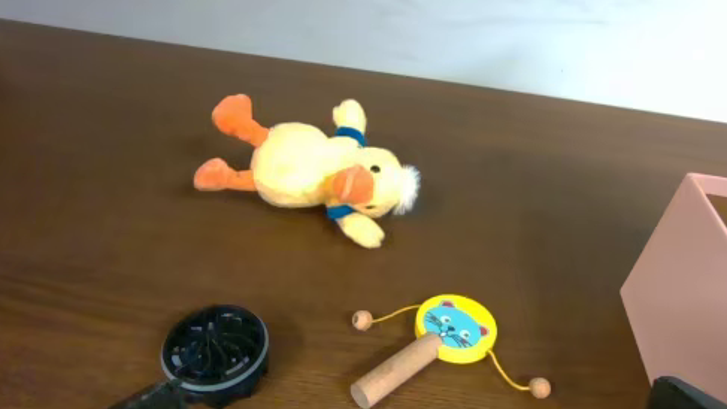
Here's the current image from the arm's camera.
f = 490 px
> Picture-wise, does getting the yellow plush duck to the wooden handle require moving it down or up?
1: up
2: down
2
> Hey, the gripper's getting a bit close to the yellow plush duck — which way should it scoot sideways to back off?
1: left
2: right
2
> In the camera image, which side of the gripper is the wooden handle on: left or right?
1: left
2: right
1
